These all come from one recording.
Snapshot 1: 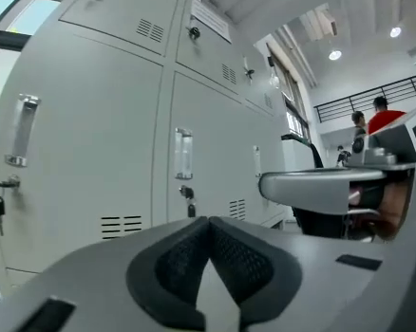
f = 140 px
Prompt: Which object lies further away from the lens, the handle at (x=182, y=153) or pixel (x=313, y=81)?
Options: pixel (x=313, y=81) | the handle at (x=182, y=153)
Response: pixel (x=313, y=81)

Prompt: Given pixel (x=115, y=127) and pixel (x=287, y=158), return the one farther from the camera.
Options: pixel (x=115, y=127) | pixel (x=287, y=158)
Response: pixel (x=287, y=158)

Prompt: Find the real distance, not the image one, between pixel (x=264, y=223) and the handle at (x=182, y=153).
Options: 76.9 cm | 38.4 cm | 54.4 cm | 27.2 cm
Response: 38.4 cm

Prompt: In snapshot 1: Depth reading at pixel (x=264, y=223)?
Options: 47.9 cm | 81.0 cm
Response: 47.9 cm

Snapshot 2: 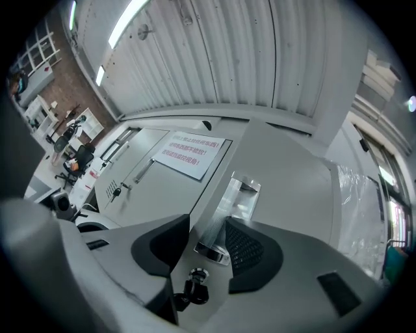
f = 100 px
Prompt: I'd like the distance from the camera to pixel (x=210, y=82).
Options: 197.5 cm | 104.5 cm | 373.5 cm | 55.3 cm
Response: 104.5 cm

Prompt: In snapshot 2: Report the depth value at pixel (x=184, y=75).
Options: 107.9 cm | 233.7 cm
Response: 107.9 cm

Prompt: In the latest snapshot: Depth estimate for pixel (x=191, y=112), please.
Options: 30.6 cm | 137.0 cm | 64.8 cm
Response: 137.0 cm

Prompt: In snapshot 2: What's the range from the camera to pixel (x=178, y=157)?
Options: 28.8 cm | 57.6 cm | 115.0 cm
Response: 28.8 cm

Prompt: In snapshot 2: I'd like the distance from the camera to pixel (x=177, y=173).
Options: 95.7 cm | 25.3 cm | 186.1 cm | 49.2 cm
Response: 25.3 cm

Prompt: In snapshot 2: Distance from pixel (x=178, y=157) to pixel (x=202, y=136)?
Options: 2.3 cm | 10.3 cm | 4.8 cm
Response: 10.3 cm

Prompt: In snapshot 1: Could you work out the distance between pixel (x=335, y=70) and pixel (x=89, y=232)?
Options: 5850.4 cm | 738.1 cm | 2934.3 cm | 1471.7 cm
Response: 738.1 cm

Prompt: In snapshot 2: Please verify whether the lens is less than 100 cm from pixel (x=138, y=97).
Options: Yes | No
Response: No

